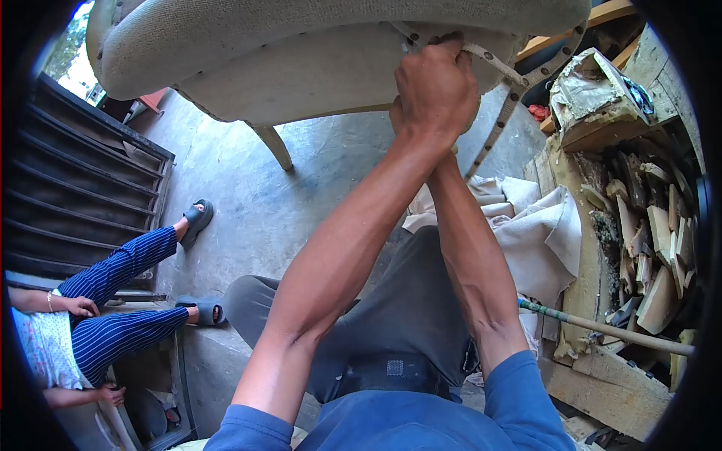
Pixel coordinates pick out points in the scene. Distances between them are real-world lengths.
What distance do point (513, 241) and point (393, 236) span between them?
388 mm

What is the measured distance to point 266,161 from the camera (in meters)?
0.877

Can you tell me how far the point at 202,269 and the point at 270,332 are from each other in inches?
33.37

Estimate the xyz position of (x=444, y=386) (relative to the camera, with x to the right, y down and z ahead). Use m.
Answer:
(0.172, 0.308, 0.358)

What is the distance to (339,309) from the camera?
0.221 metres

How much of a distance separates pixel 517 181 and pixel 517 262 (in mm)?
300

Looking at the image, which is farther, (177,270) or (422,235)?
(177,270)

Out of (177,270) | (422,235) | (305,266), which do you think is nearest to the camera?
(305,266)

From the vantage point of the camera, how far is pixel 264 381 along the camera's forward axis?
0.520ft

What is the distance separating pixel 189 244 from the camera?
808 millimetres

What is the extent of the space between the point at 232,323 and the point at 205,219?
65.9 centimetres

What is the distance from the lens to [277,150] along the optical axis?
2.325 ft

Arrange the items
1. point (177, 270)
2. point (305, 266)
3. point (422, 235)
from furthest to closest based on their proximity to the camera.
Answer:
point (177, 270), point (422, 235), point (305, 266)

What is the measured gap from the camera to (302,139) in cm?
87.5

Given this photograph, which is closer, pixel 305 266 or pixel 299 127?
pixel 305 266

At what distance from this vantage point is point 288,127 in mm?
903

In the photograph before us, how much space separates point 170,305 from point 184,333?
0.784 feet

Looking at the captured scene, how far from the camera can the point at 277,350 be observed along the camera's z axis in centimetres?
18.6

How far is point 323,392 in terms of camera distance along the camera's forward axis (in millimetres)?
396

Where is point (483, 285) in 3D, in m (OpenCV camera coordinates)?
(0.152, 0.066, 0.245)

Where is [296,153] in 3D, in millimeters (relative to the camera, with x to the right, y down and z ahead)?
(-249, -310, 865)

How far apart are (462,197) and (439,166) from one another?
0.153 ft
